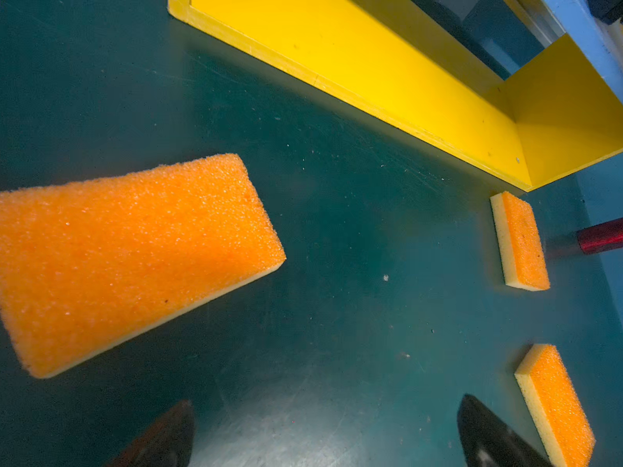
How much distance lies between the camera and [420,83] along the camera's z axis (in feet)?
1.01

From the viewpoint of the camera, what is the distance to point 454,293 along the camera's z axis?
0.25m

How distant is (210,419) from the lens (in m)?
0.13

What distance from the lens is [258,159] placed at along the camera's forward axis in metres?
0.19

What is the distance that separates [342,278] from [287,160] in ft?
0.30

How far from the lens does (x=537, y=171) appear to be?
39.0cm

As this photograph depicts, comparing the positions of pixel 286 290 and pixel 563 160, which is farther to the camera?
pixel 563 160

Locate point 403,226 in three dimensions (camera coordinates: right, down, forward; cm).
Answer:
(8.8, -0.5, 24.6)

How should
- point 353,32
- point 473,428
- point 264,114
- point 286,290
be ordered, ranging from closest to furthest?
point 473,428 → point 286,290 → point 264,114 → point 353,32

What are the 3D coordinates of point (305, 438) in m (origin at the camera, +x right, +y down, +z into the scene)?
(-0.004, 0.115, 0.149)

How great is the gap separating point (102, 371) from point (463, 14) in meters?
0.62

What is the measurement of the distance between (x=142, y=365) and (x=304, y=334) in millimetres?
88

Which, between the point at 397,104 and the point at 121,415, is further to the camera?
the point at 397,104

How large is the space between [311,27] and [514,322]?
14.25 inches

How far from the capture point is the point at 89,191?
0.12 metres

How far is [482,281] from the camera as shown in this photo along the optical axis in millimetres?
282

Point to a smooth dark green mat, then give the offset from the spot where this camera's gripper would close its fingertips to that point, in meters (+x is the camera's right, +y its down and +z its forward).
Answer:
[361,242], offset (0.038, -0.050, 0.126)

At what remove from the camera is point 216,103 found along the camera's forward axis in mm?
191
